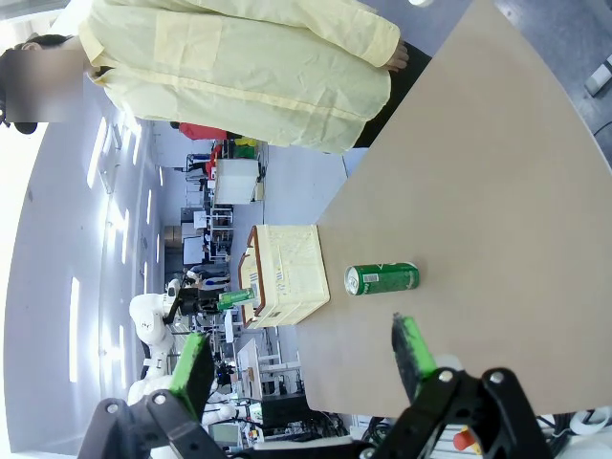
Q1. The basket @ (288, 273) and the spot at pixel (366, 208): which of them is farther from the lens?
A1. the basket @ (288, 273)

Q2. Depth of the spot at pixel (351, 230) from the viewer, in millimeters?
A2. approx. 866 millimeters

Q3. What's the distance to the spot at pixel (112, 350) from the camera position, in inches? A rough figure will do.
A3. approx. 149 inches

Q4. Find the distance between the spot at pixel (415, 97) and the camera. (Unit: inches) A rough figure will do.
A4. approx. 23 inches

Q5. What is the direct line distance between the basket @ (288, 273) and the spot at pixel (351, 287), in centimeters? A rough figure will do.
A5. approx. 42 centimeters

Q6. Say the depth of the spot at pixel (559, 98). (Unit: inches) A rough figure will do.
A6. approx. 13 inches

